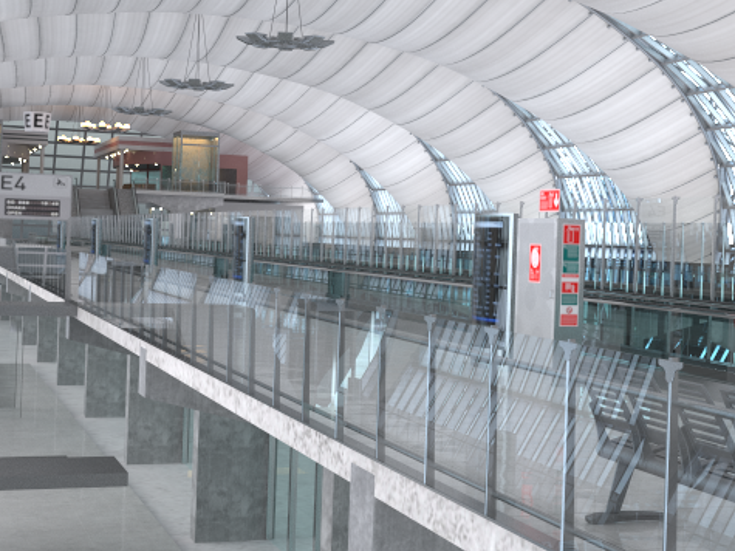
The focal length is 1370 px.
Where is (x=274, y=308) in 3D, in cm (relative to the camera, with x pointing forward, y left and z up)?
(1231, 82, -29)

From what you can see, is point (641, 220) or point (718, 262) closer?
point (718, 262)

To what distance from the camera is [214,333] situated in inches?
581

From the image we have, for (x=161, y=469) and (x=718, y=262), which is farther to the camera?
(x=161, y=469)

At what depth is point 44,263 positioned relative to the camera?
113 ft

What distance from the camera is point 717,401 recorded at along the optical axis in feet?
17.9

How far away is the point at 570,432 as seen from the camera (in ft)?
21.9

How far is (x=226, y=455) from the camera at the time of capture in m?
29.7

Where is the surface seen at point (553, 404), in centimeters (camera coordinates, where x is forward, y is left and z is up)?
(687, -93, -65)

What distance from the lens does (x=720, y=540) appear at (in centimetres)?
541

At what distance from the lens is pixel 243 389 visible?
1338 centimetres

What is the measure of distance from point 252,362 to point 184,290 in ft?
11.8

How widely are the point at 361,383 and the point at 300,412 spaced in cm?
164

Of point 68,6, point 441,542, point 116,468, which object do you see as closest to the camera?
point 441,542

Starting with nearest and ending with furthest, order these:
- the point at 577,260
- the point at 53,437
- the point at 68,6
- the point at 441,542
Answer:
1. the point at 441,542
2. the point at 577,260
3. the point at 53,437
4. the point at 68,6

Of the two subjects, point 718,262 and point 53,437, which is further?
point 53,437

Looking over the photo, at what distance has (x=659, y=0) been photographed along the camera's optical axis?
49314mm

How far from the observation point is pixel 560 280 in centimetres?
1473

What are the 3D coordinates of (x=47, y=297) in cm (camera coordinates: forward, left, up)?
(3341, 767, -53)

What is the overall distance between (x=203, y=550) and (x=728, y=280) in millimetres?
15704

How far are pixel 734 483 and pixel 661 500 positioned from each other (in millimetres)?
572

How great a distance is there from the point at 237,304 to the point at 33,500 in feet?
69.5

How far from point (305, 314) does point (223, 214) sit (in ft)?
109
